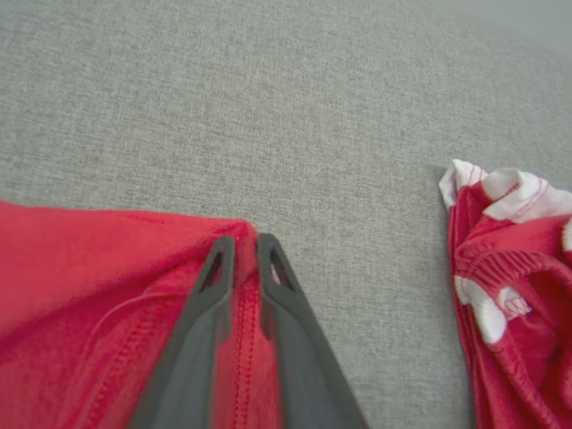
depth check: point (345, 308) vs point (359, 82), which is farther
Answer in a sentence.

In this photo, of point (345, 308) and point (359, 82), the more distant one is point (359, 82).

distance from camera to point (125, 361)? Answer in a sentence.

The photo places point (125, 361) at a depth of 9.1 centimeters.

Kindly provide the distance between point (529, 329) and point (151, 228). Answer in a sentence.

The actual distance between point (529, 329) and point (151, 228) is close to 14.9 centimeters.

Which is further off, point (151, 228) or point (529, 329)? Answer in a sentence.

Of point (151, 228) and point (529, 329), the camera is farther from point (529, 329).

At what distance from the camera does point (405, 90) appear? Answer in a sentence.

The range from the camera to point (405, 90) is 19.2 centimeters.

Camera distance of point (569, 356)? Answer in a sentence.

In camera coordinates, point (569, 356) has a depth of 13.3 centimeters.

